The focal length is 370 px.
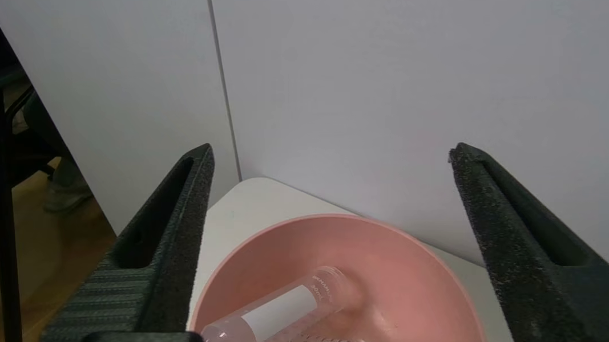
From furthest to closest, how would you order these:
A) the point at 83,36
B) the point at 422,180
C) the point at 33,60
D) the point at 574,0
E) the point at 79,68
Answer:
the point at 33,60
the point at 79,68
the point at 83,36
the point at 422,180
the point at 574,0

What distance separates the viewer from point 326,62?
0.26 m

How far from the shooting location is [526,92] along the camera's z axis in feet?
0.68

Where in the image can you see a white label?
[279,310]

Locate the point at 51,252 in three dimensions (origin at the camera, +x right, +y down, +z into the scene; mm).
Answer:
(-891, 288, 1283)

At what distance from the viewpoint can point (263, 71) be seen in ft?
0.98

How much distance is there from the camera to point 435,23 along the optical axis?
0.21 meters

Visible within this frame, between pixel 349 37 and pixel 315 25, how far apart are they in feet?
0.08

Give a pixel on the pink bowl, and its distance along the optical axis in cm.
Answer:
(409, 261), 23.8 cm

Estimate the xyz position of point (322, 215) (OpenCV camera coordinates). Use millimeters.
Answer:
(12, 30, 251)

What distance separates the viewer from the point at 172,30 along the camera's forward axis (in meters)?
0.32

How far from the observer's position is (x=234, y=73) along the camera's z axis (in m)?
0.32

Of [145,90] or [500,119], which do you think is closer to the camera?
[500,119]

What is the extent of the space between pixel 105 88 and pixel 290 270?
34.0cm

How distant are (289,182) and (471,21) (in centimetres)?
22.4

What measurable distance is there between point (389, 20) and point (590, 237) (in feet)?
0.63

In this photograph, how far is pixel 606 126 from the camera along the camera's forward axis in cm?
19.7

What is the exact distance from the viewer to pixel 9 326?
3.053ft

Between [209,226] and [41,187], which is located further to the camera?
[41,187]
